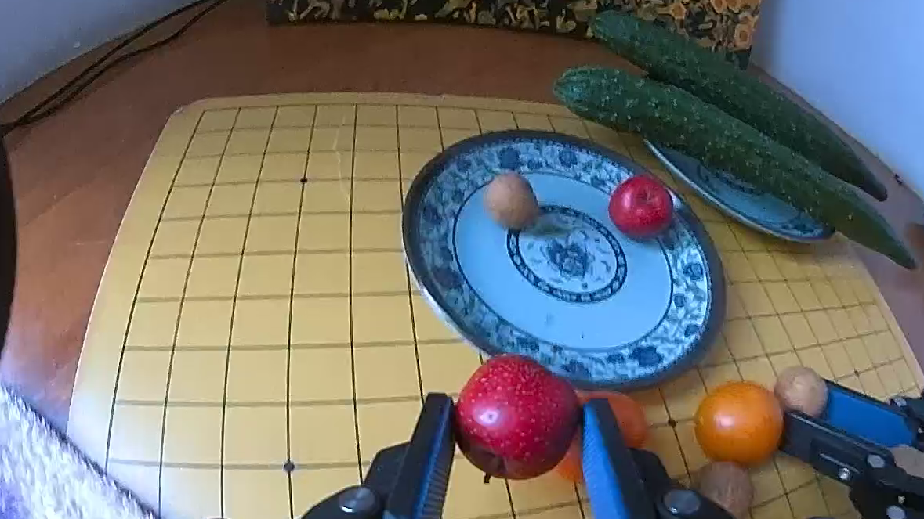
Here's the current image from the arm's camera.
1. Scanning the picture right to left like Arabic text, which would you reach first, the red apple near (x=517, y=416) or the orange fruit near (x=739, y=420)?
The orange fruit
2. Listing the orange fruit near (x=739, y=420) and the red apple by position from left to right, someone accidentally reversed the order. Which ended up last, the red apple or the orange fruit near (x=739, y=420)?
The red apple
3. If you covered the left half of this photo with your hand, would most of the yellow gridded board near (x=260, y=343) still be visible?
No
